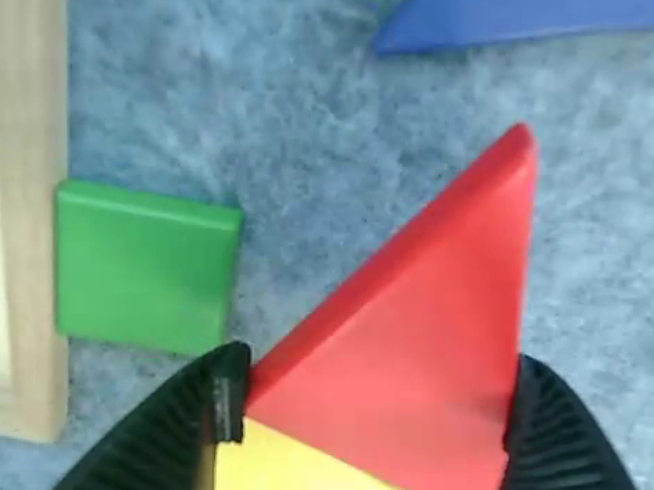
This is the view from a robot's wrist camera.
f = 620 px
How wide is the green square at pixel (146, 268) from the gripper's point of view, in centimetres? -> I'd put it at 3.6 centimetres.
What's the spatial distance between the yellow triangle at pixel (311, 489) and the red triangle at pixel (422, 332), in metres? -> About 0.072 metres, straight-line.
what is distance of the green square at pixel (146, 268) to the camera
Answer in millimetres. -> Looks like 126 millimetres.
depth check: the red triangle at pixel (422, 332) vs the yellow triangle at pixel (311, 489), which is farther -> The yellow triangle is more distant.
